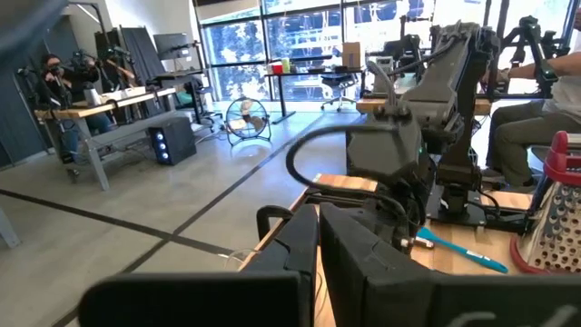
Need the closer of pixel <223, 14> and pixel <36, 222> to the camera.
Pixel <36, 222>, by the look of it.
What's the distance to pixel <221, 92> from the camera position?
About 5.69 metres from the camera.
Is it pixel <229, 39> or pixel <170, 65> that's farther from the camera?
Pixel <229, 39>, I'd say.
Tell me the distance from the viewpoint to pixel <160, 252>.
It's roughly 2.06 metres from the lens.
Tell me how far into the scene pixel <244, 123> sits, measured from the camera.
Depth: 4.18 metres.
Roughly how far is pixel <229, 39> from pixel <160, 252> in the actual scene?
I'd say 4.32 metres.
